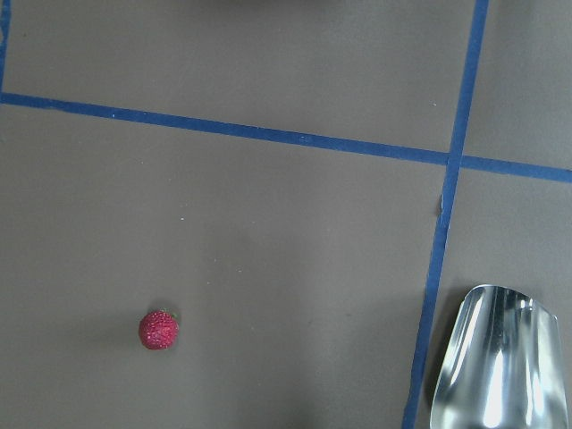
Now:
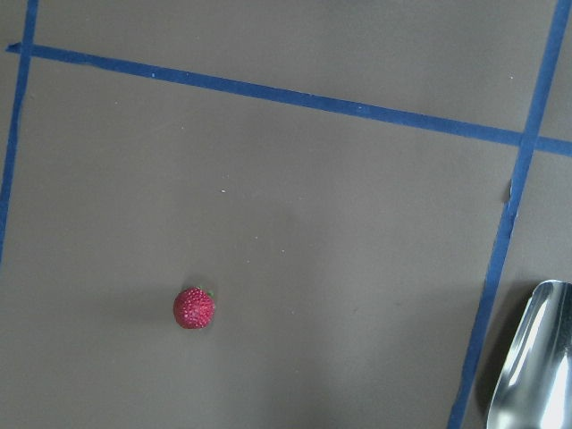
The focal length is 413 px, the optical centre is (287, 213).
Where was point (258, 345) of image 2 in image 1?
[222, 361]
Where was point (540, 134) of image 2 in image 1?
[464, 153]
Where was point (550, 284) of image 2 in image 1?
[483, 288]
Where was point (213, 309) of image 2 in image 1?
[176, 330]
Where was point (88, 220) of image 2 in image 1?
[58, 252]
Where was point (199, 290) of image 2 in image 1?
[163, 313]
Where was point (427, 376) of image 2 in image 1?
[380, 381]
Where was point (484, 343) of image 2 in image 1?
[429, 347]
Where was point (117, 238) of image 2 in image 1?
[85, 267]
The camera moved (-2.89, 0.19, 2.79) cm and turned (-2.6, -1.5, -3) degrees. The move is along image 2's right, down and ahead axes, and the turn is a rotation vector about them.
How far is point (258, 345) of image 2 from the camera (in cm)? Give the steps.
Match in image 1: (222, 361)
Lens distortion: small
Corrected for the turn = (222, 361) rotated by (2.6, 1.5, 3) degrees = (227, 336)
Parallax in x = 227 − 258 = -31 px
Pixels from centre = 227 − 287 = -60 px
Depth = (focal length × move right − pixels from centre × move ahead) ÷ parallax = (413 × (-2.89) − (-60) × 2.79) ÷ (-31) = (-1193.57 − (-167.4)) ÷ (-31) = -1026.17 ÷ (-31) = 33.1 cm
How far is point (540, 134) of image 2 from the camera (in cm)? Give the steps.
Match in image 1: (464, 153)
Lens distortion: small
Corrected for the turn = (464, 153) rotated by (2.6, 1.5, 3) degrees = (482, 143)
Parallax in x = 482 − 540 = -58 px
Pixels from centre = 482 − 287 = 195 px
Depth = (focal length × move right − pixels from centre × move ahead) ÷ parallax = (413 × (-2.89) − 195 × 2.79) ÷ (-58) = (-1193.57 − 544.05) ÷ (-58) = -1737.62 ÷ (-58) = 30.0 cm
